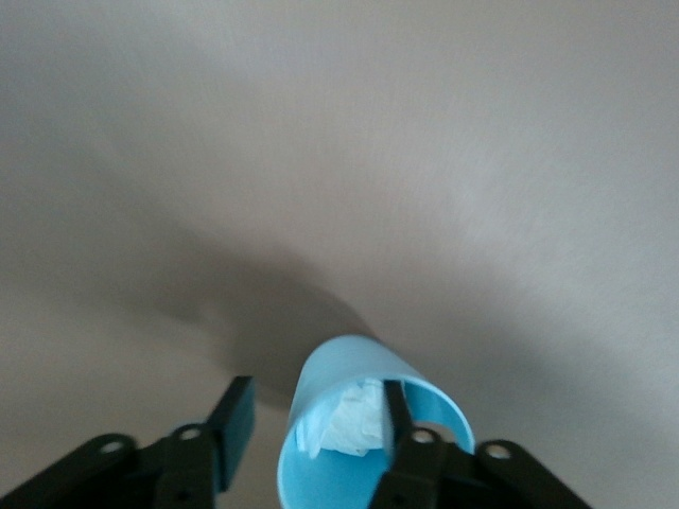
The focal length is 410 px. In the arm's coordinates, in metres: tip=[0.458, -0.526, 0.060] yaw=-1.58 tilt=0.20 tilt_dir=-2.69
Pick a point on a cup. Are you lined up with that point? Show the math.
Cup: at (350, 467)
Where the gripper would land: (314, 363)
Error right in the image ≈ 0.015 m
Error up in the image ≈ -0.045 m
Image right, in the arm's axes = (cos(yaw), sin(yaw)) = (cos(-1.58), sin(-1.58)) = (-0.009, -1.000)
Image up, in the arm's axes = (-sin(yaw), cos(yaw)) = (1.000, -0.009)
Move = error right * image right + error up * image up = 0.015 * (-0.009, -1.000) + (-0.045) * (1.000, -0.009) = (-0.045, -0.015) m
Goal = tip + move = (0.458, -0.526) + (-0.045, -0.015) = (0.413, -0.541) m
Length of the move = sqrt((-0.045)^2 + (-0.015)^2) = 0.047 m
Lined up (within 0.02 m)? 0.047 >= 0.02, so no
